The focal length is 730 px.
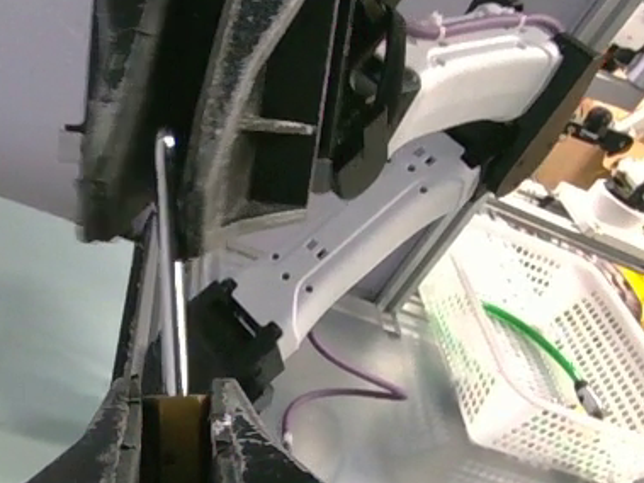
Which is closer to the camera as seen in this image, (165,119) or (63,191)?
(165,119)

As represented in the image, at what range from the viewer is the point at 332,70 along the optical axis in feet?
0.692

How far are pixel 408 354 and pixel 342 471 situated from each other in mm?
228

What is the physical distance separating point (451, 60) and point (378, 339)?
1.555 ft

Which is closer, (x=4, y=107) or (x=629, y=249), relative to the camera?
(x=4, y=107)

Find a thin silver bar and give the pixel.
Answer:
(170, 257)

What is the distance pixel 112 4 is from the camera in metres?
0.158

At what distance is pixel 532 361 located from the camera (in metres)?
0.967

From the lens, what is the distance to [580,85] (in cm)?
51.8

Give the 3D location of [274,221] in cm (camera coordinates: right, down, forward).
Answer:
(-1.3, -0.5, 19.4)

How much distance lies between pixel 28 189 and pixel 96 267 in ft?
0.480

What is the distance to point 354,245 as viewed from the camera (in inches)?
20.61

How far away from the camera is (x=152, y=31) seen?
0.156 m

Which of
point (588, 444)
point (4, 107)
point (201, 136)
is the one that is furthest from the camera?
point (588, 444)

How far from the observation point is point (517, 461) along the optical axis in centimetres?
79.4

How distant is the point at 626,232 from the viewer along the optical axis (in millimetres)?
1412

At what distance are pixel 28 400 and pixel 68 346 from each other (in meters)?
0.076

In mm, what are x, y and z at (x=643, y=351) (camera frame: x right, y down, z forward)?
(362, 129, 907)
